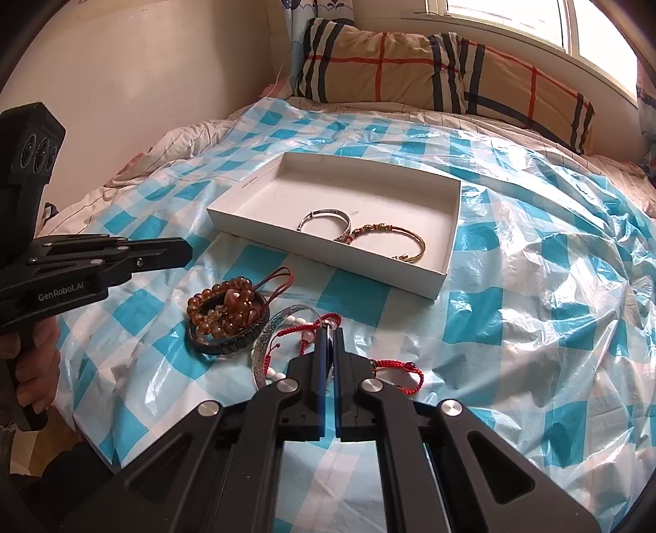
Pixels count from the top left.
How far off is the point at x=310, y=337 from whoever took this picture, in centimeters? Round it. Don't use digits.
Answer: Twenty centimetres
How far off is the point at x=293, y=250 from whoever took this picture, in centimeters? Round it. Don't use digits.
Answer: Twenty-six centimetres
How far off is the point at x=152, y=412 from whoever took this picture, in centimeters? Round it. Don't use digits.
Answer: Twelve centimetres
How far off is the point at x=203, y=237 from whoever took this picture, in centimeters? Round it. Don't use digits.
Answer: Thirty-two centimetres
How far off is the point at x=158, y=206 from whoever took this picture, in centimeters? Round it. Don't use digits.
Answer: Thirty-six centimetres
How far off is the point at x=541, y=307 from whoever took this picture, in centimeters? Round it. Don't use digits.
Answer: Seventeen centimetres
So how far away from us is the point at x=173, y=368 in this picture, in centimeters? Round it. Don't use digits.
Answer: Seventeen centimetres
